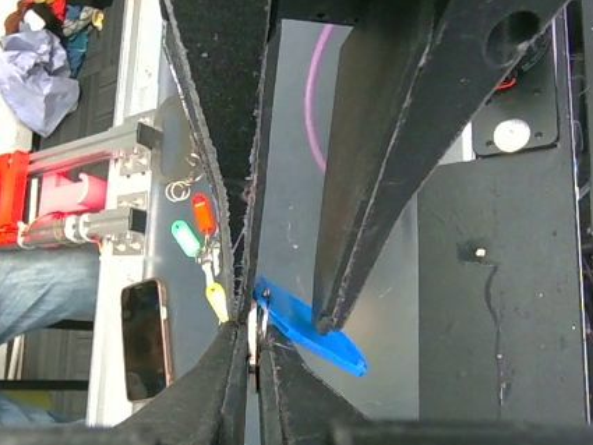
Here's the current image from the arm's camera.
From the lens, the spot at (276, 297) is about 14.0cm away.
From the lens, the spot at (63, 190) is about 82.5cm away.
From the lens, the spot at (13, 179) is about 84.5cm away.
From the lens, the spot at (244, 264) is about 11.9cm away.
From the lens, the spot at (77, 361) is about 197.1cm away.
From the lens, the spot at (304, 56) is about 64.8cm away.
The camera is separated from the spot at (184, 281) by 66.6cm.
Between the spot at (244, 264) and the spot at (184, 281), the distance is 56.4cm.
